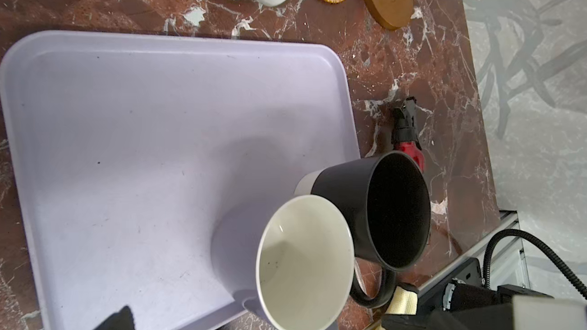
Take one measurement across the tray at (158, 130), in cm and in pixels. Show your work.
True span ≈ 22.4 cm
Opposite edges: (163, 36), (217, 326)
Apparent span = √((217 − 163)² + (326 − 36)²) = 295 px
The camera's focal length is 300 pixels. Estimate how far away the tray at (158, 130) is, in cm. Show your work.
Depth = focal length × true span / apparent span = 300 × 22.4 / 295 = 22.8 cm
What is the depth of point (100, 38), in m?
0.218
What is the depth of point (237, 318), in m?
0.269
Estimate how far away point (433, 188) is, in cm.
46.9
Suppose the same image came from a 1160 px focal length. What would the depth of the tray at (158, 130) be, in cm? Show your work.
Depth = focal length × true span / apparent span = 1160 × 22.4 / 295 = 88.1 cm
